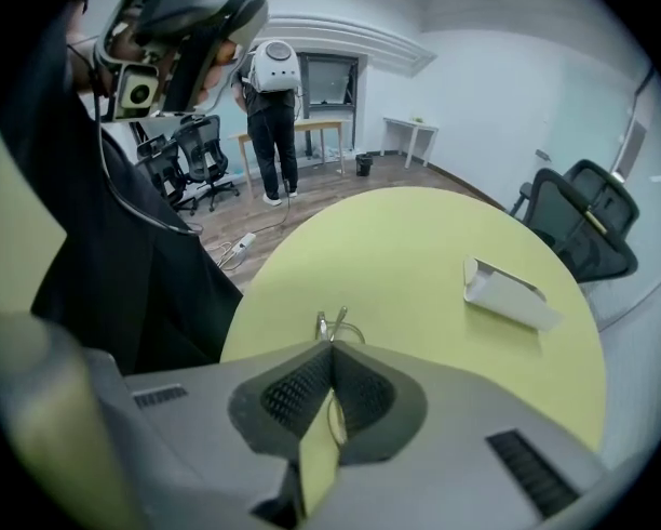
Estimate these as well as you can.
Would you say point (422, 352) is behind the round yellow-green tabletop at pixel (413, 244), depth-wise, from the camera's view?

No.

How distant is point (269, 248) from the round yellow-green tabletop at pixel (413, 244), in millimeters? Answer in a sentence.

Going straight from the round yellow-green tabletop at pixel (413, 244) to point (269, 248) covers 1181 mm.

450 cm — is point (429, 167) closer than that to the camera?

Yes.

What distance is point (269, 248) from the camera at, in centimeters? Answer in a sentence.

The z-distance from the camera to point (269, 248) is 125.3 cm.

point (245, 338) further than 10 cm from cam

Yes.

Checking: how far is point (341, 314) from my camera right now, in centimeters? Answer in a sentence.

The distance between the lens and point (341, 314) is 19.6 cm.

